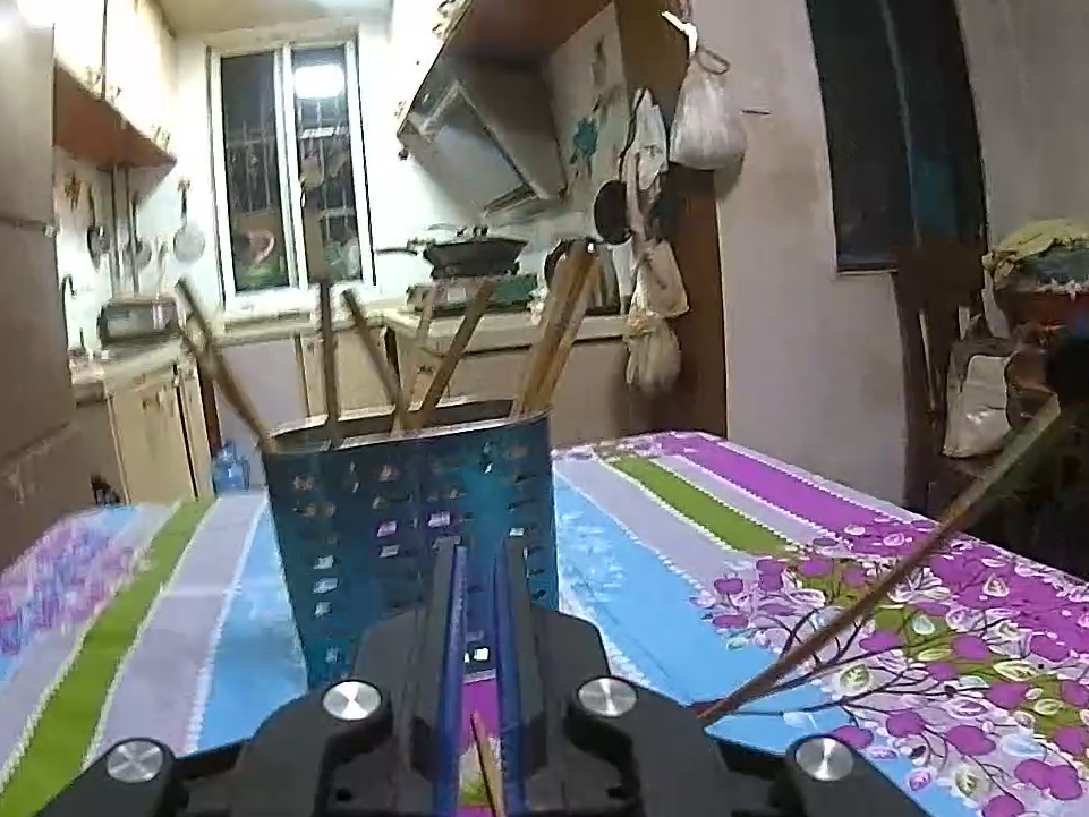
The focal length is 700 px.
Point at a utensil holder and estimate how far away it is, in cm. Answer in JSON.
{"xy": [360, 510], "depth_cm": 32.5}
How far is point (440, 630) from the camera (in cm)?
9.6
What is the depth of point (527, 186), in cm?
221.7
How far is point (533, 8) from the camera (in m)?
1.677
